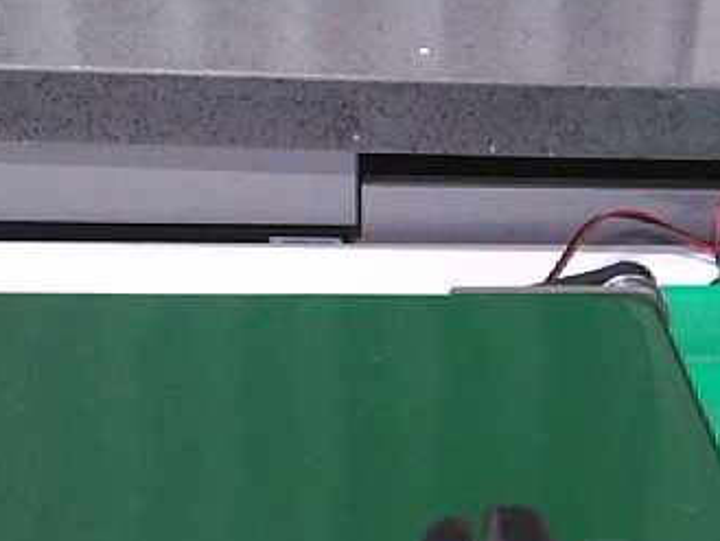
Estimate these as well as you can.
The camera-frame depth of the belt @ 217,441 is 10.1in.
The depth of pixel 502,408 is 10.3in.
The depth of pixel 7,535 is 9.0in.
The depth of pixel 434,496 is 9.2in.
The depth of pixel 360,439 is 10.0in.
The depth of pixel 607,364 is 10.9in.
